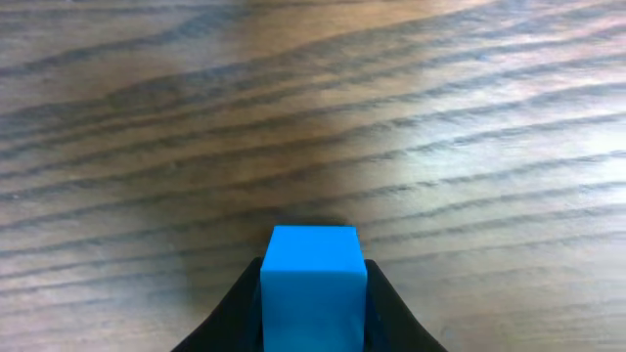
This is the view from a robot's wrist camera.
Measured in 3D, the distance from pixel (464, 210) to the blue cube near (313, 279) is 2 in.
Of pixel (465, 241) and the blue cube near (313, 279), the shallower in depth is the blue cube near (313, 279).
The depth of pixel (487, 140) is 4 in.
